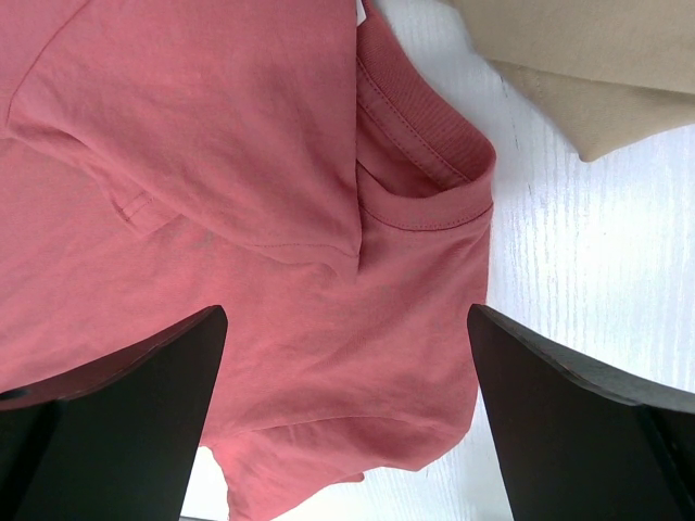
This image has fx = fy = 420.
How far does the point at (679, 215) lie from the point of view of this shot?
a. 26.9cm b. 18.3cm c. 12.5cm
b
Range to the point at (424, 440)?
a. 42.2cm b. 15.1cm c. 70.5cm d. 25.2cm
d
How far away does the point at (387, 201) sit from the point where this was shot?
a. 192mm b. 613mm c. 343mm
a
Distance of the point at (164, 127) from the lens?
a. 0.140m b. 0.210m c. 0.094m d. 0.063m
b
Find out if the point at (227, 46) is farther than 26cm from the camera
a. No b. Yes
a
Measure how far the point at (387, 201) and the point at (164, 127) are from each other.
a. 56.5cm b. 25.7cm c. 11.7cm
c
